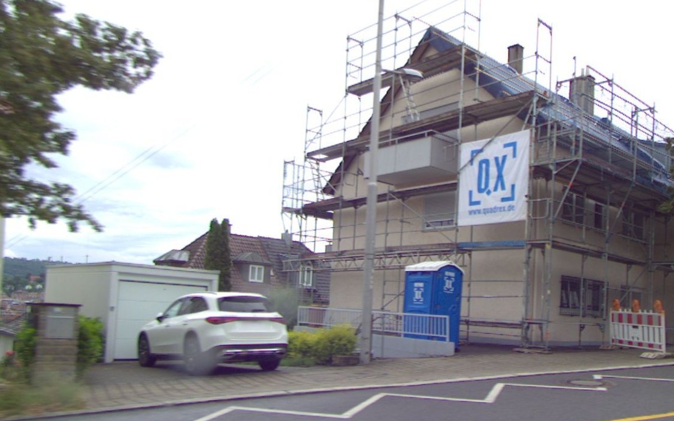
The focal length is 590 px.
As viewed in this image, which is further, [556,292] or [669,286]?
[669,286]

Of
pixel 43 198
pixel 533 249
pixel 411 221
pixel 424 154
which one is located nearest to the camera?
pixel 43 198

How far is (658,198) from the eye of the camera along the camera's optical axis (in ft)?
64.0

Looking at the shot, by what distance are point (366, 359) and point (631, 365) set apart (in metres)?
5.30

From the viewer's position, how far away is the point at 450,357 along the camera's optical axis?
495 inches

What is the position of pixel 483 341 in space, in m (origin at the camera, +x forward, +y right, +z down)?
(17.33, 4.39, 3.76)

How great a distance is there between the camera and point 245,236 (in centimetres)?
4139

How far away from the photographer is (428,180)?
815 inches

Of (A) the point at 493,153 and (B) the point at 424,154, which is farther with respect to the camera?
(B) the point at 424,154

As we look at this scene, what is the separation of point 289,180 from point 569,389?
1856 centimetres

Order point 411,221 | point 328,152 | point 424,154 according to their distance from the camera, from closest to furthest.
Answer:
1. point 424,154
2. point 411,221
3. point 328,152

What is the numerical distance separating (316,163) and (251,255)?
48.8ft

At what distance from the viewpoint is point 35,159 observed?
854 cm

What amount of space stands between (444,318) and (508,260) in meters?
4.62

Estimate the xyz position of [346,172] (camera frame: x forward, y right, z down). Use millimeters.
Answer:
(24176, 389, -1439)

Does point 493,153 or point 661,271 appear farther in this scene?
point 661,271

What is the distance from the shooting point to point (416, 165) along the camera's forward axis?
63.8 feet

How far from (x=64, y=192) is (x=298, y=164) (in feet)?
61.8

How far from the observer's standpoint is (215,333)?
1117 centimetres

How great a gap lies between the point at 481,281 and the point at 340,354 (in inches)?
285

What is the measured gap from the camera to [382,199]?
2234cm

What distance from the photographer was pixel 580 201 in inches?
696

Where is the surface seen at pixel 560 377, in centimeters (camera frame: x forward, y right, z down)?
(856, 336, 240)
